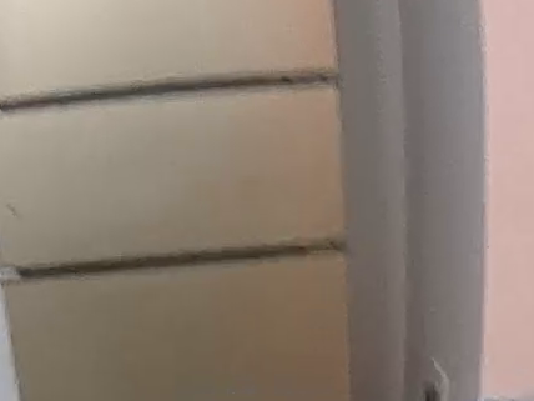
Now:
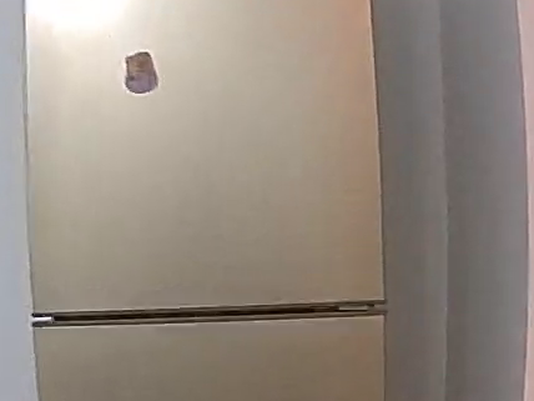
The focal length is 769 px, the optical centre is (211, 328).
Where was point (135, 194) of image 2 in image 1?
out of view
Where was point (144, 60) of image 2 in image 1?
out of view
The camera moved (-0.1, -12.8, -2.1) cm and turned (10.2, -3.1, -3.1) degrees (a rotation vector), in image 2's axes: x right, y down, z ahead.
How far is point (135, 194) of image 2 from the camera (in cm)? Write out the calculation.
In image 1: out of view, so can't triangulate
Depth by eye ≈ 109.7 cm
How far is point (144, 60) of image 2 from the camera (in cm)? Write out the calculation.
In image 1: out of view, so can't triangulate
Depth by eye ≈ 107.3 cm
